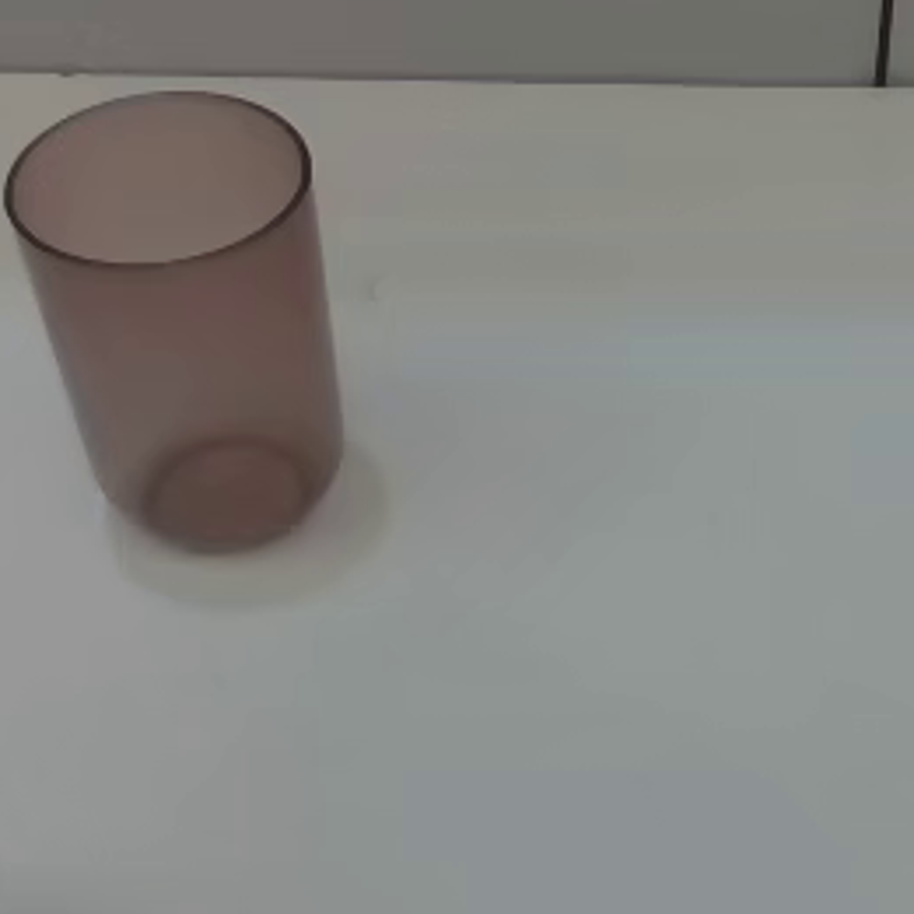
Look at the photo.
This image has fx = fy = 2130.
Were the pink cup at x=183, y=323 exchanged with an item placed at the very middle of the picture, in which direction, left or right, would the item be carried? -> left
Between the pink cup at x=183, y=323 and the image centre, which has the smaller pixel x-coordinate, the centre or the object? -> the object
